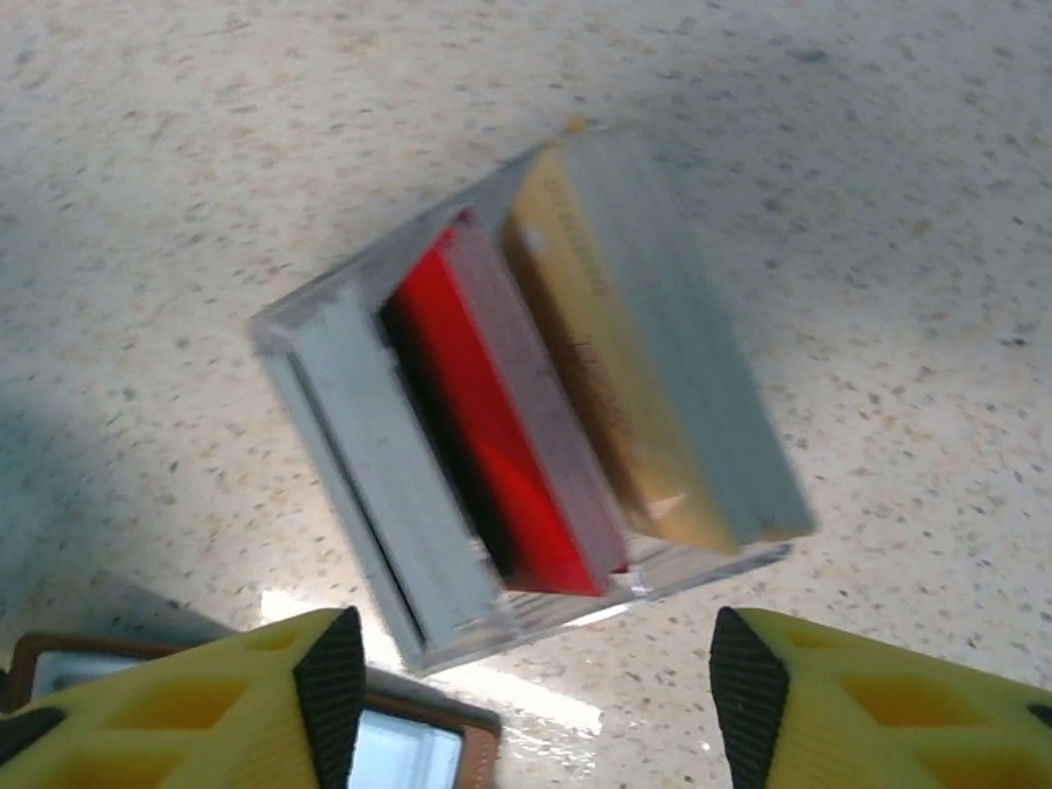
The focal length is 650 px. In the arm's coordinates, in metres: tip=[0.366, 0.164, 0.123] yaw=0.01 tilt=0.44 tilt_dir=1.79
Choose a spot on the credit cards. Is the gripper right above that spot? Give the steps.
Credit cards: at (500, 434)
Going straight down, the gripper lands at: (558, 549)
Offset right in the picture ~ -0.013 m
Offset up in the picture ~ 0.025 m
Picture right, in the arm's axes = (cos(yaw), sin(yaw)) = (cos(0.01), sin(0.01)) = (1.000, 0.010)
Picture up, in the arm's axes = (-sin(yaw), cos(yaw)) = (-0.010, 1.000)
Move = offset right * picture right + offset up * picture up = -0.013 * (1.000, 0.010) + 0.025 * (-0.010, 1.000) = (-0.013, 0.025) m
New position = tip + move = (0.366, 0.164) + (-0.013, 0.025) = (0.353, 0.189) m
Length of the move = sqrt((-0.013)**2 + 0.025**2) = 0.028 m
Lined up (within 0.02 m)? 0.028 >= 0.02, so no
